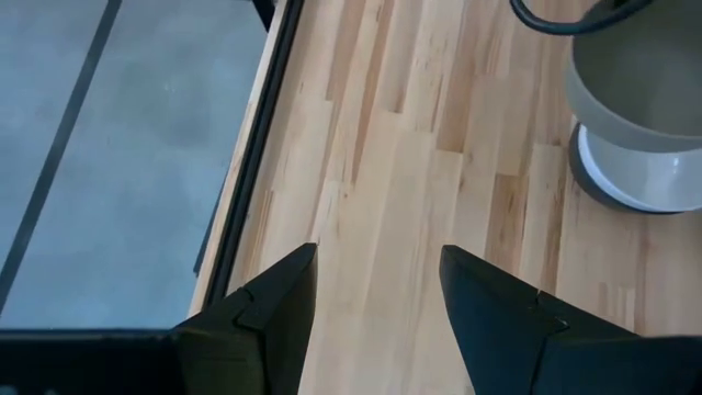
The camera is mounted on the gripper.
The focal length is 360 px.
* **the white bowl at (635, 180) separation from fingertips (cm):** 41.2
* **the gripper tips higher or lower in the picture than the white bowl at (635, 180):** lower
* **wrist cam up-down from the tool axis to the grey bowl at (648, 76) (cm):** 5.3 up
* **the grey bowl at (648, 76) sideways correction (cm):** 23.9 right
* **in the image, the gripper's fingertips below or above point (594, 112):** below
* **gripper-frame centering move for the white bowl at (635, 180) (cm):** 30.0 right, 5.6 down
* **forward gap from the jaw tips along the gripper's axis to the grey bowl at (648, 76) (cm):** 22.0
